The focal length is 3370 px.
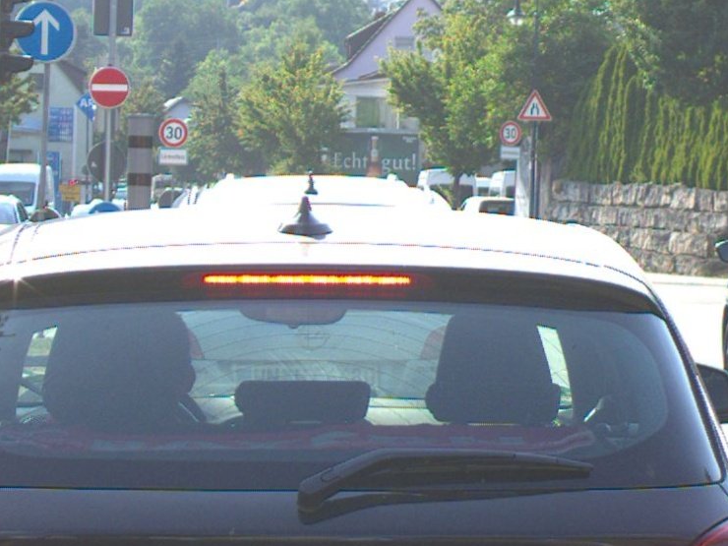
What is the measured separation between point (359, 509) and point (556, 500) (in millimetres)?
368

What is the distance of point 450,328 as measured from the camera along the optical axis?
5243mm

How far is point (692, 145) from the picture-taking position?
240ft

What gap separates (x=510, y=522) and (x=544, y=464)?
42 cm

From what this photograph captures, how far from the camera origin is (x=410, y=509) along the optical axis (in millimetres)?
4914

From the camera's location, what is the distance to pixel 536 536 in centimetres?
497

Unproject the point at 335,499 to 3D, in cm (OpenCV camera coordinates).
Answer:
(-4, 33, 499)

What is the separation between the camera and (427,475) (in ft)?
17.2

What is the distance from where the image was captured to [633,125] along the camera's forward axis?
262 ft

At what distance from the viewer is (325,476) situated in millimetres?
5360

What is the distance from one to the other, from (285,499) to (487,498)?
11.9 inches

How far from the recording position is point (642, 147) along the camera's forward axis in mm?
78190

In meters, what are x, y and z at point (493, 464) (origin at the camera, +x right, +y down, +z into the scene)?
(0.21, 0.31, 5.47)

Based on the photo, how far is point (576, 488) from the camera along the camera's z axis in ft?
17.2

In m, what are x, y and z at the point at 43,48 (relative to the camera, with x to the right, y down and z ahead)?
(-2.76, -1.93, 29.04)

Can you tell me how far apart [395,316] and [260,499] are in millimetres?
462
